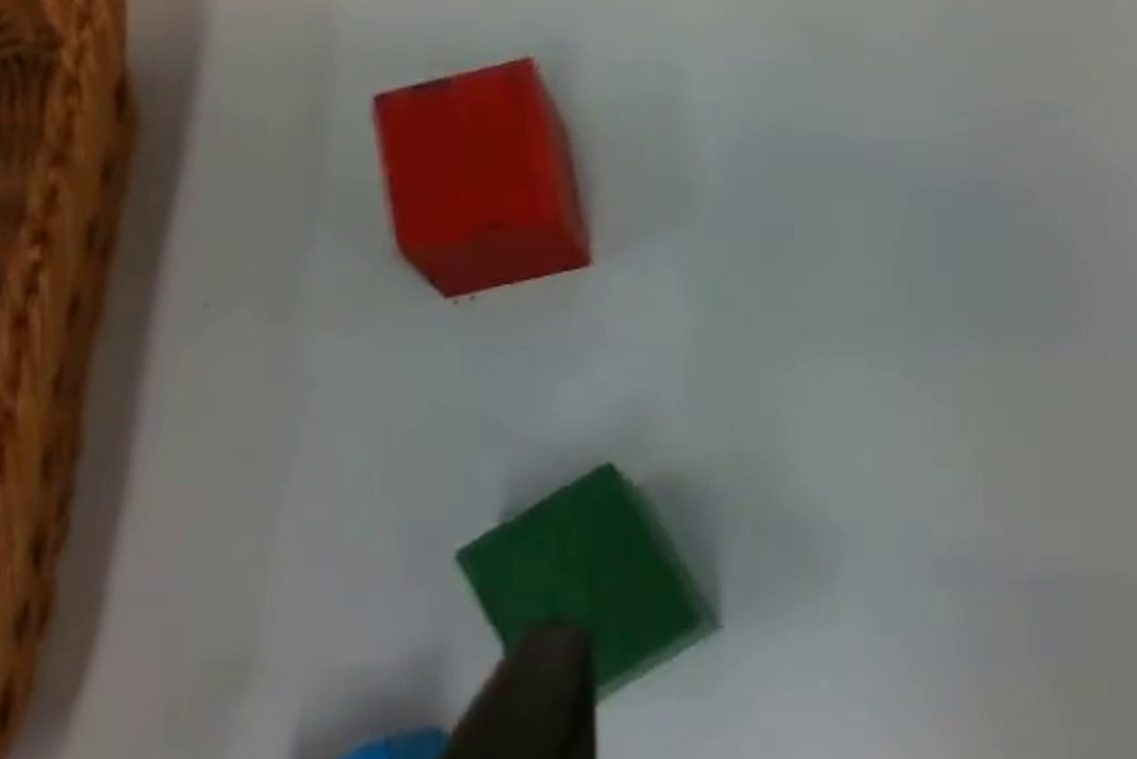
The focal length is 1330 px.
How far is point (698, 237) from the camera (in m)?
0.418
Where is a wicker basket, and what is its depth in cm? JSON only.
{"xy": [44, 200], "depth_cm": 37.8}
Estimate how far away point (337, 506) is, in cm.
41.2
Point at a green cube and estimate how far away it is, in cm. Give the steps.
Position in the image: (589, 556)
Edge pixels: (536, 506), (635, 676)
Apparent size = √((635 − 536)² + (676 − 506)²) = 197 px
True size ≈ 5.1 cm
Distance = focal length × true size / apparent size = 1330 × 5.1 / 197 = 34.4 cm
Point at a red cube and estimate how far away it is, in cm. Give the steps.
Position in the image: (475, 156)
Edge pixels: (456, 77), (504, 284)
Apparent size = √((504 − 456)² + (284 − 77)²) = 212 px
True size ≈ 6.5 cm
Distance = focal length × true size / apparent size = 1330 × 6.5 / 212 = 40.8 cm
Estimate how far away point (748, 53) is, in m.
0.431
